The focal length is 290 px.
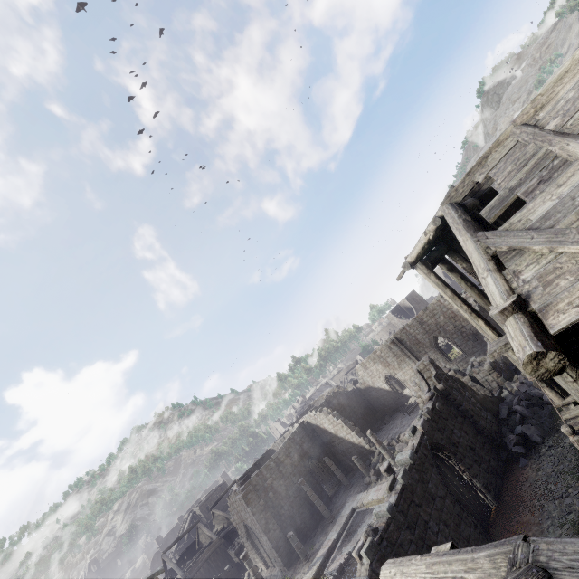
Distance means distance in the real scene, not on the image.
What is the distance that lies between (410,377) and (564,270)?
3240 centimetres

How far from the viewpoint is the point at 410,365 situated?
32969 millimetres

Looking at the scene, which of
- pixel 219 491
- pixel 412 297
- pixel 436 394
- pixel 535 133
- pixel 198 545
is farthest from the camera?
pixel 412 297

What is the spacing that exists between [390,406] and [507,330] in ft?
118

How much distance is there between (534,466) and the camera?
41.2ft

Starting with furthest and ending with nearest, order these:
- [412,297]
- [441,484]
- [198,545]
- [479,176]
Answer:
[412,297] > [198,545] > [441,484] > [479,176]

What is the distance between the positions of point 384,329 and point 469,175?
6579cm

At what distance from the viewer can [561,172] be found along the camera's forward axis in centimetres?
573

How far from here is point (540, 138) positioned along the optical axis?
6.61 metres

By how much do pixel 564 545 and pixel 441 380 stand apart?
15.2m

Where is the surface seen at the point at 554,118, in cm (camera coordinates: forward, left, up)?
(659, -603, 390)

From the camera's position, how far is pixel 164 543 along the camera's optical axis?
59969 millimetres

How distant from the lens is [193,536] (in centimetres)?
4891

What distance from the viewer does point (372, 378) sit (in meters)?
37.1

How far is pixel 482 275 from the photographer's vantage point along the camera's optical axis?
6.18 meters

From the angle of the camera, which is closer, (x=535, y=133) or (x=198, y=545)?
(x=535, y=133)

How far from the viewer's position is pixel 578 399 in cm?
470

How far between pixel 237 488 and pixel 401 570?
2811cm

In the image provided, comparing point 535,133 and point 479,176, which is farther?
point 479,176

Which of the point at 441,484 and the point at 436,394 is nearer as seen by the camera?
the point at 441,484

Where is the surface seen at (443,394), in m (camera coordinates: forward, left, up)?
(15.54, -8.28, -5.66)

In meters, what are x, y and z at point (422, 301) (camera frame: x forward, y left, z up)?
(61.38, -28.10, -2.59)

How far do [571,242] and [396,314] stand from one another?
63.6m
